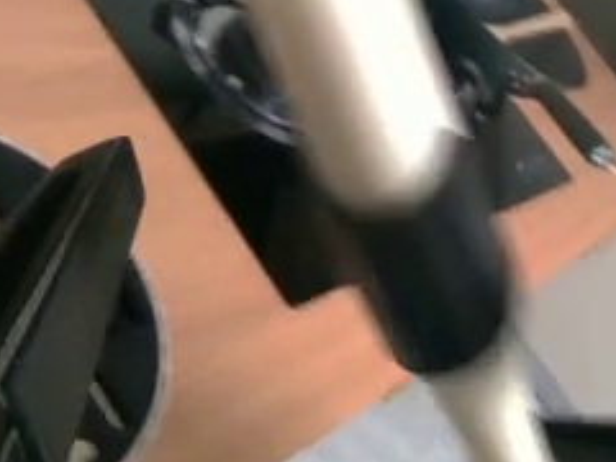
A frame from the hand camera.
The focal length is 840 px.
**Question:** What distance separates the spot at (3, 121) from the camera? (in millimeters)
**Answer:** 584mm.

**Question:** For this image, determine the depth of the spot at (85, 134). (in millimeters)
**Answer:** 612mm.

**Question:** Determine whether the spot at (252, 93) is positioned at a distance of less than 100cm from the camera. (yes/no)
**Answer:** Yes.

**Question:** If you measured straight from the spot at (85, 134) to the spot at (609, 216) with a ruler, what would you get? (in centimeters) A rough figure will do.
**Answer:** 80cm.

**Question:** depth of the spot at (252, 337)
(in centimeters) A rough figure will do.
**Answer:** 61cm.

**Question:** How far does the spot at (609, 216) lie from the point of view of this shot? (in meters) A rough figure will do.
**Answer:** 1.15m.

